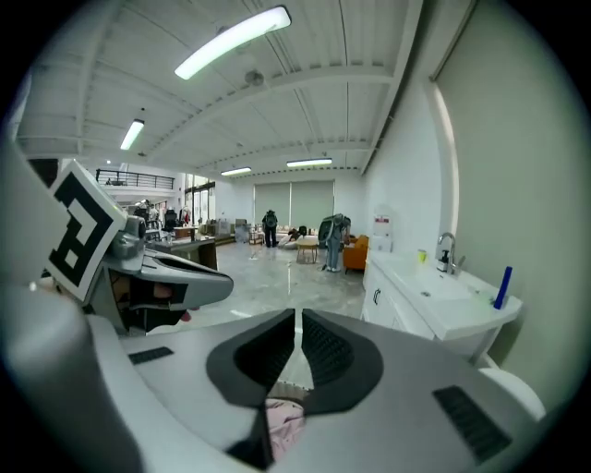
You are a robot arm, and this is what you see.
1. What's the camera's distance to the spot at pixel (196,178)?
Approx. 459.7 cm
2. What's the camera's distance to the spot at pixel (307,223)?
Approx. 491.6 cm
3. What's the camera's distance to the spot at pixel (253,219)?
Approx. 511.9 cm
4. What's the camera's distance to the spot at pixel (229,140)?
Approx. 267.7 cm
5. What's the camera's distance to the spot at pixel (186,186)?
Approx. 462.9 cm
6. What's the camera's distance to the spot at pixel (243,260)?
Approx. 344.9 cm
